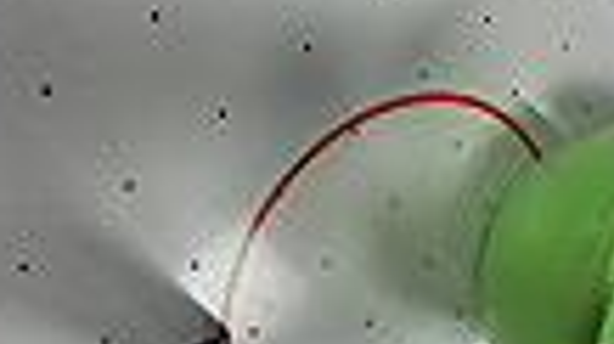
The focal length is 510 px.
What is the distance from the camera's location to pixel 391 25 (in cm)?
13.1

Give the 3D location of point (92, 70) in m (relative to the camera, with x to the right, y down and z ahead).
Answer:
(-0.044, -0.021, 0.103)

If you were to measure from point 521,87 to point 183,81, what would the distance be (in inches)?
4.12

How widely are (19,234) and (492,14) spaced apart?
13.3 centimetres

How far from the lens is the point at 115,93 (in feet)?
0.35

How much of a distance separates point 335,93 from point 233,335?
0.221 ft

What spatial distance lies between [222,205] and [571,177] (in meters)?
0.09

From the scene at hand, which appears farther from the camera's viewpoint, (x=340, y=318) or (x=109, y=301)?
(x=340, y=318)

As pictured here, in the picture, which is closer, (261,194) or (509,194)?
(261,194)

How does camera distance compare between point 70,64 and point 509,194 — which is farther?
point 509,194

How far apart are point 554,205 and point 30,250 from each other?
0.12 metres

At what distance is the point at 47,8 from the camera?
9.6 centimetres

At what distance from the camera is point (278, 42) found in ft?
0.39

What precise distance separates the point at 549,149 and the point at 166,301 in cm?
12.8

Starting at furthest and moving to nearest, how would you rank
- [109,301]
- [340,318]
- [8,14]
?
[340,318] → [109,301] → [8,14]

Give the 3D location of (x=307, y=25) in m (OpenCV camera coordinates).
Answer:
(0.000, -0.035, 0.121)

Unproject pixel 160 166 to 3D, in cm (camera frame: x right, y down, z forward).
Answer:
(-3.3, -0.1, 11.4)

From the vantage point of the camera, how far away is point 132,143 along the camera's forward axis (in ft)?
0.36

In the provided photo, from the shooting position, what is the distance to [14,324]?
109mm

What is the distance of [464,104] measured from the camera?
0.489ft

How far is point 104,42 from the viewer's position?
0.335ft

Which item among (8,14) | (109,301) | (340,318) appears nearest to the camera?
(8,14)

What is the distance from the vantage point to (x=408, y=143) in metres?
0.14
